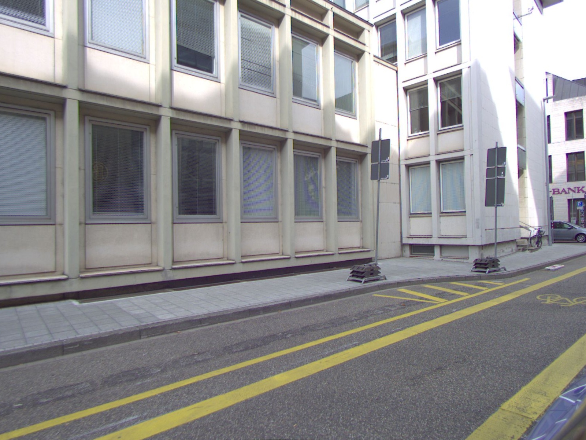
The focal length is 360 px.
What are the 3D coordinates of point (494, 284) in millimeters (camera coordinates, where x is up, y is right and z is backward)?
(-1577, 5130, -9476)

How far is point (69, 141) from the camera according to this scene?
7.10 metres

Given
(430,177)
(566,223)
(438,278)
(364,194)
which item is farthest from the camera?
(566,223)

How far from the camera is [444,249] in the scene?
14737 mm

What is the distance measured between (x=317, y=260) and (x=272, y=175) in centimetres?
297

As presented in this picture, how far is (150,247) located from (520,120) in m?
19.8

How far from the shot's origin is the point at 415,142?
1551 cm

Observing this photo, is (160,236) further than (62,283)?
Yes

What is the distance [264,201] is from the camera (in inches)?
429

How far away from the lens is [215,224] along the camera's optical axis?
9628 millimetres

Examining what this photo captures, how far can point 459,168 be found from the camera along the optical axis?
14.4m

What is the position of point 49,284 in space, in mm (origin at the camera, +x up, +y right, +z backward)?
(-1196, -4677, -6834)

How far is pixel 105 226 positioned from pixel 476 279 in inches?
385

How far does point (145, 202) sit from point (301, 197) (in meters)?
5.41

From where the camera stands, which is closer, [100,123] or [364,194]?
[100,123]

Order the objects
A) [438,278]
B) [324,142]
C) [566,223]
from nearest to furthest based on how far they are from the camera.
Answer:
[438,278] → [324,142] → [566,223]

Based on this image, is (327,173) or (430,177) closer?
(327,173)

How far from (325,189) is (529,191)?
1315cm

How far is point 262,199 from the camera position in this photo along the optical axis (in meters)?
10.7

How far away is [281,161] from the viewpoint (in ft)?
36.6

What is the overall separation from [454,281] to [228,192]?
6.66m

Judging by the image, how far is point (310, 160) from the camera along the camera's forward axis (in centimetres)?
1263

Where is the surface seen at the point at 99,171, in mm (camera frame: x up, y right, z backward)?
(1656, -6924, -12749)
